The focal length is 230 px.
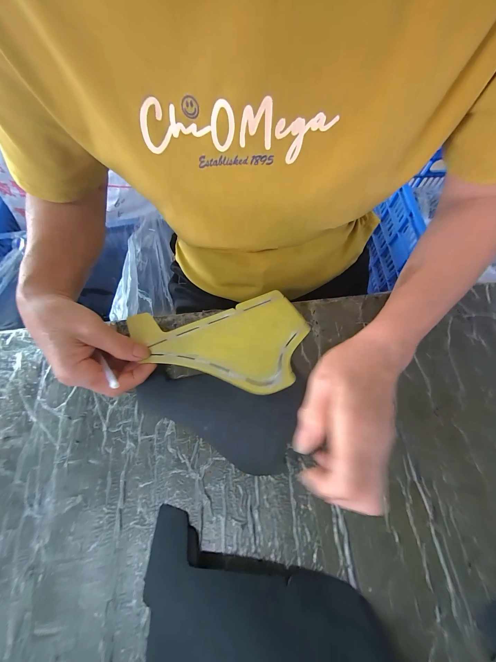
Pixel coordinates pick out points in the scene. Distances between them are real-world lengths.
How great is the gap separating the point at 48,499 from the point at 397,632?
12.42 inches

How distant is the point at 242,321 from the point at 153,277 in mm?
434

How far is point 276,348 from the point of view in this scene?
0.251 m

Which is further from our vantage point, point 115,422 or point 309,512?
point 115,422

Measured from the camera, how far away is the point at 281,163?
18.4 cm

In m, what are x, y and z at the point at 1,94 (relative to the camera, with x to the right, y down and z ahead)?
(-0.180, -0.173, 0.169)

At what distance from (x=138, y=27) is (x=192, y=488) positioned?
1.093ft

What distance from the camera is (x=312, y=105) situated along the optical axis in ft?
0.503

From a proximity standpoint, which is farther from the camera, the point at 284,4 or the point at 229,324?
the point at 229,324

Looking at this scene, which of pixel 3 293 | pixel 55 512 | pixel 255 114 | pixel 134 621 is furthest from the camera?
pixel 3 293

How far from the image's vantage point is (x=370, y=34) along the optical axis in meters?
0.126

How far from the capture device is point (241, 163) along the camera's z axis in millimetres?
188

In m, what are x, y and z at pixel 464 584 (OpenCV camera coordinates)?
(0.177, 0.207, 0.189)

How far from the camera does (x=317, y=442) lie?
0.176m

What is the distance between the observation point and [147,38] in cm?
13.3

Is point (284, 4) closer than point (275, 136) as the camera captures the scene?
Yes

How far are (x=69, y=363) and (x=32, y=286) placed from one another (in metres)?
0.089

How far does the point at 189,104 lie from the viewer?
15.8cm

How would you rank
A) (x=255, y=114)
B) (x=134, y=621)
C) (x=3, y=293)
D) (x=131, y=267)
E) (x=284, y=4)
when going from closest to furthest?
(x=284, y=4) → (x=255, y=114) → (x=134, y=621) → (x=131, y=267) → (x=3, y=293)

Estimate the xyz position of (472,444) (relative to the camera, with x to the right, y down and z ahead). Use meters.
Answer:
(0.219, 0.111, 0.226)

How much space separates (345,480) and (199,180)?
256mm

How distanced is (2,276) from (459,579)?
907 mm

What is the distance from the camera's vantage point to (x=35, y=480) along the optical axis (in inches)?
8.86
